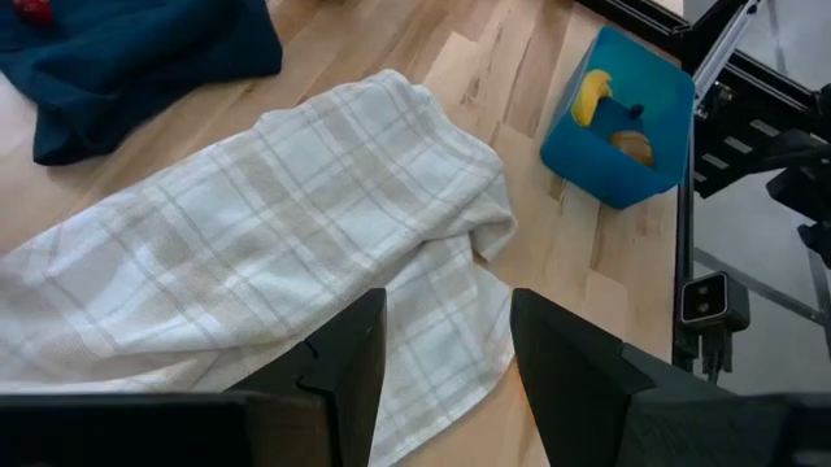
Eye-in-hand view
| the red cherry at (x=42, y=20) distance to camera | 12.9 inches. |
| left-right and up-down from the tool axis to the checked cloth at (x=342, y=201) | Left 2.7 inches / down 1.2 inches. |
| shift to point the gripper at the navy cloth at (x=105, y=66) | Left 9.2 inches / up 2.7 inches. |
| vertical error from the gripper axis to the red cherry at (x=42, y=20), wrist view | Up 4.1 inches. |
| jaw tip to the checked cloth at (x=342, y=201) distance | 9.1 inches. |
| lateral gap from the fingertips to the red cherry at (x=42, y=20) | Left 12.1 inches. |
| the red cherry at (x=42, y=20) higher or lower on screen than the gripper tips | Higher. |
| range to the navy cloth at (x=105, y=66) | 11.7 inches. |
